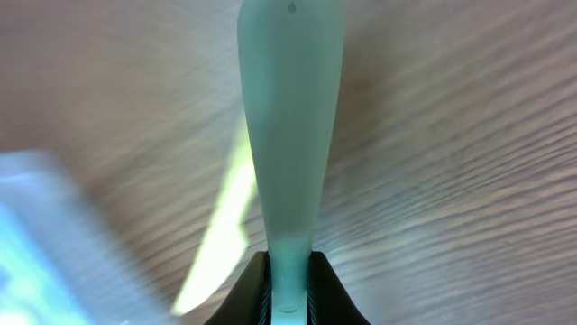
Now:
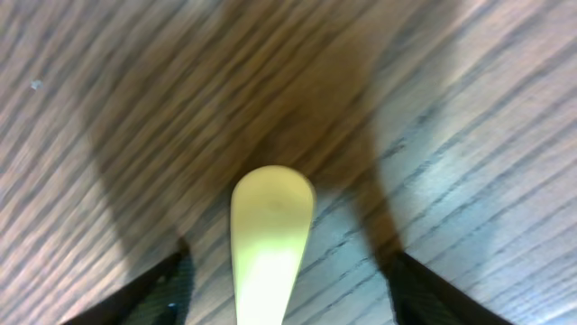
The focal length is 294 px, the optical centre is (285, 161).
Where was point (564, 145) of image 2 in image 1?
[418, 120]
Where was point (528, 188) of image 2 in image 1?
[400, 139]
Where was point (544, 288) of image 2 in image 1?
[401, 205]
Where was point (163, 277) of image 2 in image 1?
on the gripper
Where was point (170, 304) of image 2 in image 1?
on the gripper
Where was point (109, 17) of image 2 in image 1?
out of view
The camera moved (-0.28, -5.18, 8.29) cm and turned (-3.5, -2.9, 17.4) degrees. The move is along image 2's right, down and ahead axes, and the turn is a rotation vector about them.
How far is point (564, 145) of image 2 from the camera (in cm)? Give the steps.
In image 1: (418, 120)
Lens distortion: small
With the camera's turn undone = (418, 120) rotated by (3.5, 2.9, -17.4) degrees = (416, 59)
Parallax in x = 416 - 564 = -148 px
Pixels from centre = 416 - 285 = 131 px
Depth = (focal length · move right - pixels from centre · move ahead) / parallax = (294 · (-0.28) - 131 · 8.29) / (-148) = (-82.32 - 1085.99) / (-148) = -1168.31 / (-148) = 7.9 cm
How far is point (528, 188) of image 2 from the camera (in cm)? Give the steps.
In image 1: (400, 139)
Lens distortion: small
With the camera's turn undone = (400, 139) rotated by (3.5, 2.9, -17.4) degrees = (403, 84)
Parallax in x = 403 - 528 = -125 px
Pixels from centre = 403 - 285 = 118 px
Depth = (focal length · move right - pixels from centre · move ahead) / parallax = (294 · (-0.28) - 118 · 8.29) / (-125) = (-82.32 - 978.22) / (-125) = -1060.54 / (-125) = 8.5 cm
